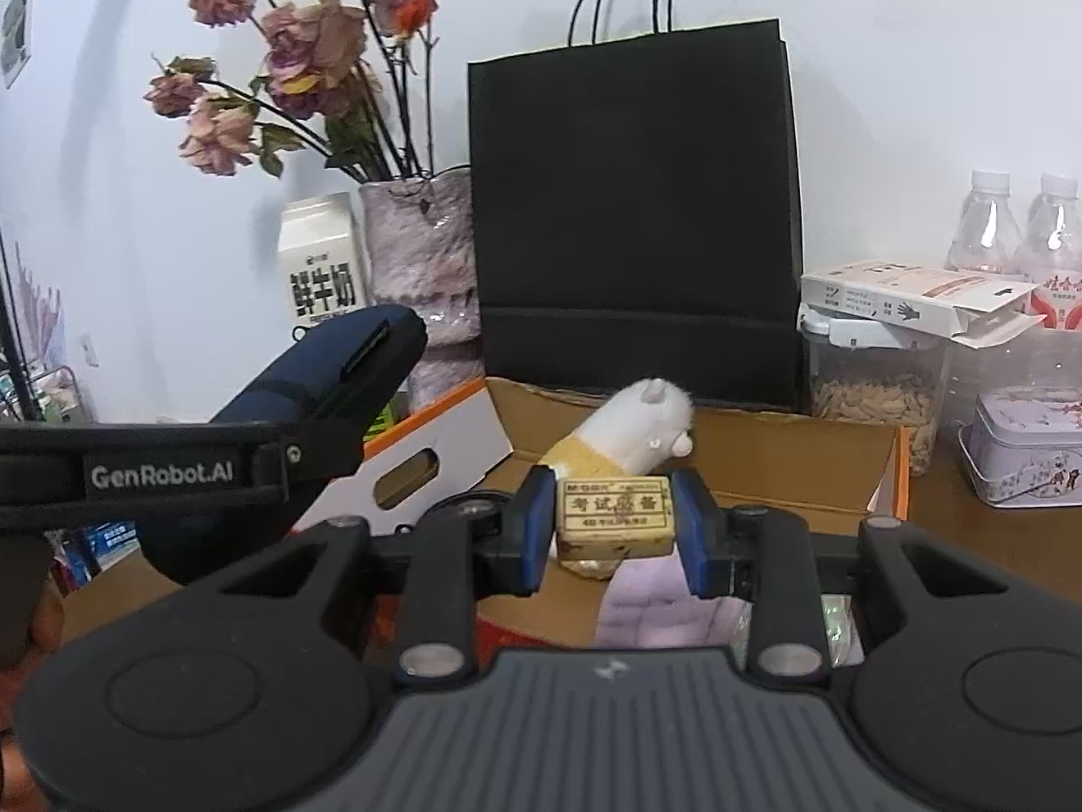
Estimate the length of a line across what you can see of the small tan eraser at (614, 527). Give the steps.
True size ~ 1.7 cm
Edges: (613, 478), (615, 560)
Size in pixels = sqrt((615 - 613)**2 + (560 - 478)**2) = 82 px
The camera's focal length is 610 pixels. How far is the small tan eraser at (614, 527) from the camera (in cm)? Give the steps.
Distance from the camera = focal length * true size / size in pixels = 610 * 1.7 / 82 = 12.6 cm
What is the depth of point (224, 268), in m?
0.785
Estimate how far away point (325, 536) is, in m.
0.082
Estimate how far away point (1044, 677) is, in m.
0.044
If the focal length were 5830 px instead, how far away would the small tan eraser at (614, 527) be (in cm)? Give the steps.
Distance from the camera = focal length * true size / size in pixels = 5830 * 1.7 / 82 = 120.9 cm
